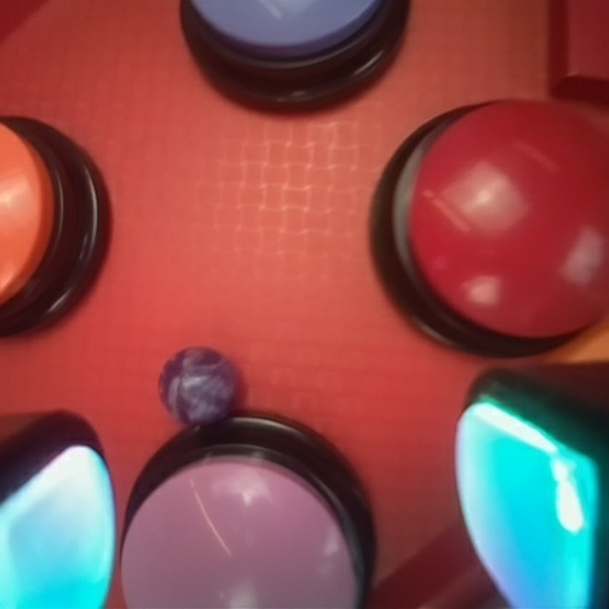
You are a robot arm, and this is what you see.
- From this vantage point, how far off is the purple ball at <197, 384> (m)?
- Roughly 0.145 m.
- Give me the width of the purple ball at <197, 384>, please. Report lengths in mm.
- Roughly 24 mm.
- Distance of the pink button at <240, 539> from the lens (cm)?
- Roughly 13.2 cm.
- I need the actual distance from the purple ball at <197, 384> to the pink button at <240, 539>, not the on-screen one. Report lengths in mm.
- Roughly 46 mm.
